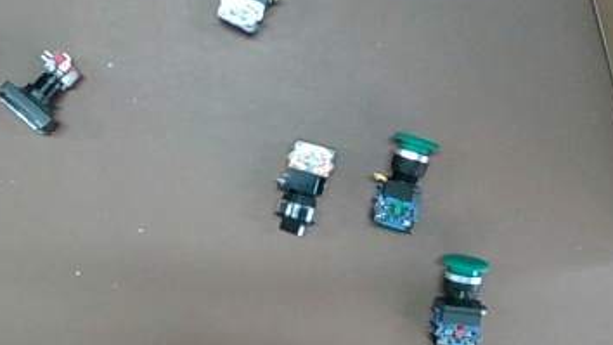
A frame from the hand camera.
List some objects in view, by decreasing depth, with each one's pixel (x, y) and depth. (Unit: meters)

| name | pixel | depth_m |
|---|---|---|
| toy car | [309, 167] | 0.549 |
| toy car | [397, 198] | 0.542 |
| light green object | [456, 264] | 0.542 |
| light green object | [416, 144] | 0.540 |

